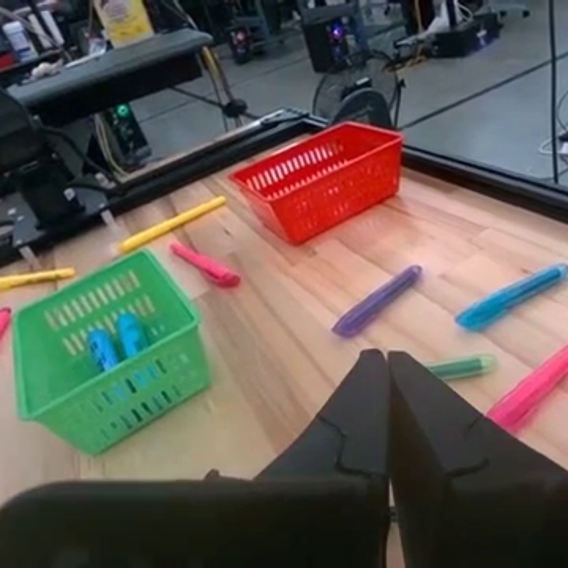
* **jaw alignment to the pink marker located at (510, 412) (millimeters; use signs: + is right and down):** [78, 95]
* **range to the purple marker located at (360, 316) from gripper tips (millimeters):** 250
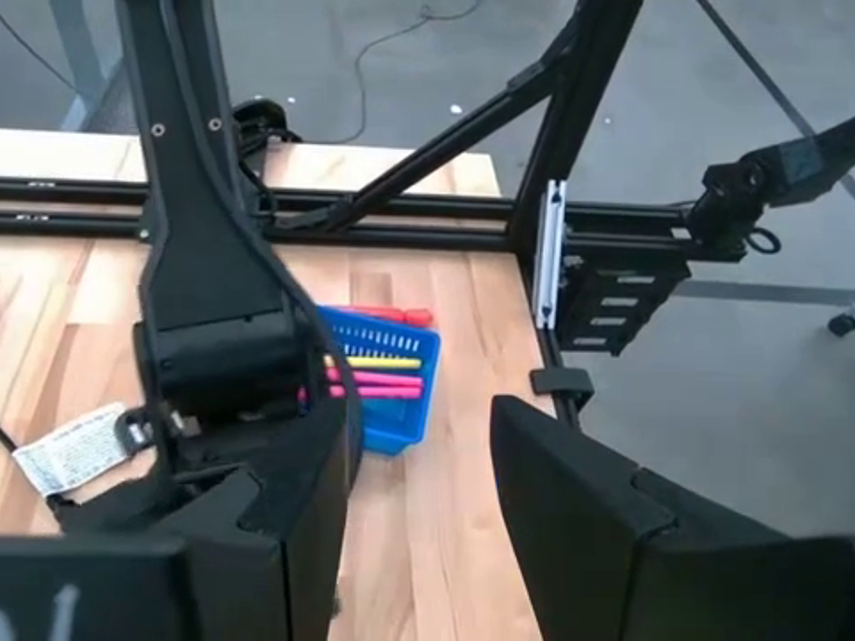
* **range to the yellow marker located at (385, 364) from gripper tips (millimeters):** 423
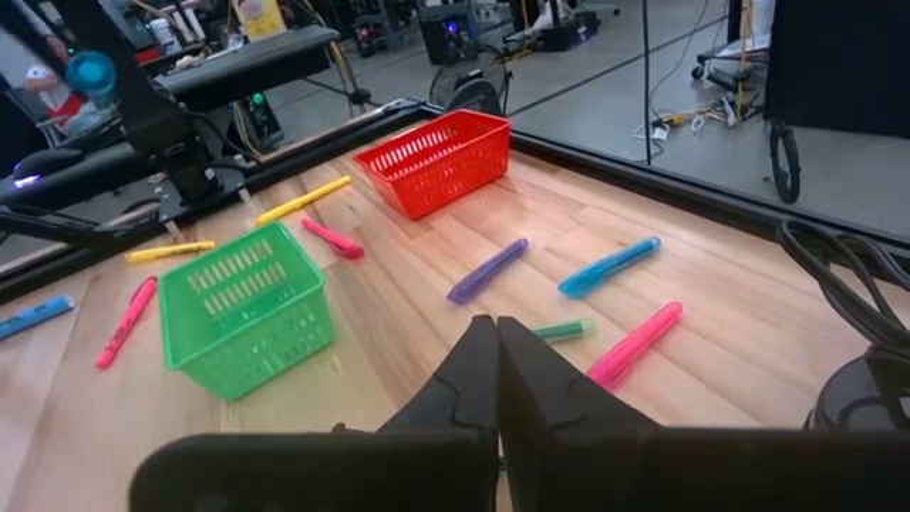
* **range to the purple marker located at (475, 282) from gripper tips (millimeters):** 252
